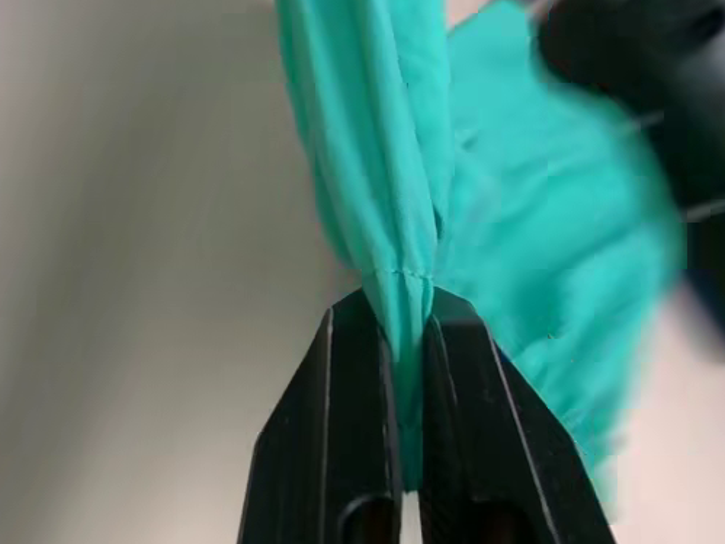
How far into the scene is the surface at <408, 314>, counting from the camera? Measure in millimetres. ~77 millimetres
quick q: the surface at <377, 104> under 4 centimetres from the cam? no
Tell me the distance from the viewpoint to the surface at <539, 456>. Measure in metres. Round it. ~0.06 metres
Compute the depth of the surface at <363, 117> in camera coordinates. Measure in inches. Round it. ~3 inches
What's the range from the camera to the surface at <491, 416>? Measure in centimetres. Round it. ~7 centimetres
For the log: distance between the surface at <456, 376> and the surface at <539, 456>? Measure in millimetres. ~13 millimetres
